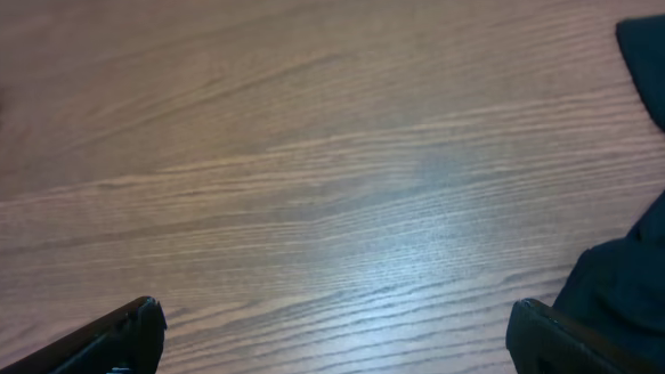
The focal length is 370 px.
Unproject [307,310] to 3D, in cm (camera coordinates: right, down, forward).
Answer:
(-2.3, 11.2, 33.6)

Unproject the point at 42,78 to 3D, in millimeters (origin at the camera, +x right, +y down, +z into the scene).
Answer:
(-454, -171, 576)

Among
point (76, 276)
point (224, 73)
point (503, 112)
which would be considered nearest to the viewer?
point (503, 112)

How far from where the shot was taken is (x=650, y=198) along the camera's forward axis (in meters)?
0.302

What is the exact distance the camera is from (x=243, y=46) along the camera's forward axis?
0.493 meters

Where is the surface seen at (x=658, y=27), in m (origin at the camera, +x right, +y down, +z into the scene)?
(0.320, -0.156, 0.355)

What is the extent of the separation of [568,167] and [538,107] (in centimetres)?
6.7

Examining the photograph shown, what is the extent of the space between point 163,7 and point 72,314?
1.489 ft

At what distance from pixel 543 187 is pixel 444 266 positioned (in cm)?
11.4

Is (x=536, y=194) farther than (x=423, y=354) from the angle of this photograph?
Yes

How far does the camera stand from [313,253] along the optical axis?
13.98 inches

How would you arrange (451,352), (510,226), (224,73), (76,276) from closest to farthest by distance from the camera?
(451,352)
(510,226)
(76,276)
(224,73)

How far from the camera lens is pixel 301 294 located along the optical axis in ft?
1.123

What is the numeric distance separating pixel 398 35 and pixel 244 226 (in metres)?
0.283

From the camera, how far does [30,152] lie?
1.681 feet

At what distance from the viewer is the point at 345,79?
1.407 ft

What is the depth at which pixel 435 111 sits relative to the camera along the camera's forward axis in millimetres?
384

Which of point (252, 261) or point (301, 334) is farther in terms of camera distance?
point (252, 261)

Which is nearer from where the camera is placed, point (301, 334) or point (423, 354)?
point (423, 354)

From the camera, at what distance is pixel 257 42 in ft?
1.606

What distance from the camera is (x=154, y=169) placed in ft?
1.461

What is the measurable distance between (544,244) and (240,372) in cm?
28.5

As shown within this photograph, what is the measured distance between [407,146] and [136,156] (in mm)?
333
